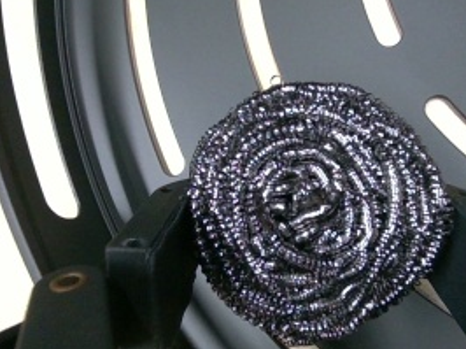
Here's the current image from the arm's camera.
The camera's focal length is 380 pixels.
[request] How far is the round steel-wool scourer from me, looking through this camera?
A. 66 mm B. 114 mm
[reply] A
[request] Does the round steel-wool scourer have a width larger than 90 mm?
A. Yes B. No
[reply] B
